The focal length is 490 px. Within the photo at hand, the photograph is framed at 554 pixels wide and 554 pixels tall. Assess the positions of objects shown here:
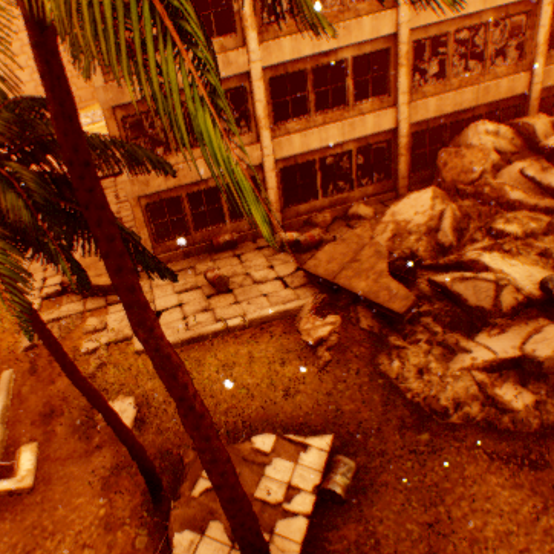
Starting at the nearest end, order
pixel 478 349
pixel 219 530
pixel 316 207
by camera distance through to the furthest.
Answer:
1. pixel 219 530
2. pixel 478 349
3. pixel 316 207

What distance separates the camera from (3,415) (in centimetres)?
1277

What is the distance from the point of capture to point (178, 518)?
8624 millimetres

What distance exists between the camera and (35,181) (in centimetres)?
521

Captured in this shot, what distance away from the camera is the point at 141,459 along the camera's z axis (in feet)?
27.8

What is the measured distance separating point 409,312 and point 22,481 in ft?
33.9

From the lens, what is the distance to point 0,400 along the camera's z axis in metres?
13.2

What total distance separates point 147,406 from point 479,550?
7.58 metres

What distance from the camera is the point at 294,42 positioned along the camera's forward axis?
16.6m

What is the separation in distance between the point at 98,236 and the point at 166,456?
726 centimetres

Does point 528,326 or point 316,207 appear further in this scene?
point 316,207

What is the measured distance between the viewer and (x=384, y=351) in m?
13.1

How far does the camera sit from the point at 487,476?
9823 millimetres

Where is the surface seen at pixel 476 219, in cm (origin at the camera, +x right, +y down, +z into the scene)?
(583, -163, 1620)

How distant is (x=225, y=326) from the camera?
1389 centimetres

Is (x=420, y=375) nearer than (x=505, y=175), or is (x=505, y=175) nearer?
(x=420, y=375)

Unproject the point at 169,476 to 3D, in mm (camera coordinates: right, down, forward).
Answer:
(-2290, 4230, 9788)

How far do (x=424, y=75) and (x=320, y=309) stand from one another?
1366 centimetres

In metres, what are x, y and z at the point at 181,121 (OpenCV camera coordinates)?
(-0.66, -1.02, 3.30)

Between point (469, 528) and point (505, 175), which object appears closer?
point (469, 528)

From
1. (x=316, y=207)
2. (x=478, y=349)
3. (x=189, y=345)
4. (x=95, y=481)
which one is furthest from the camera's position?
(x=316, y=207)

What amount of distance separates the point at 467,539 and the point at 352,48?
14.9 metres

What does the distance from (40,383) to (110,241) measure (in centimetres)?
1102
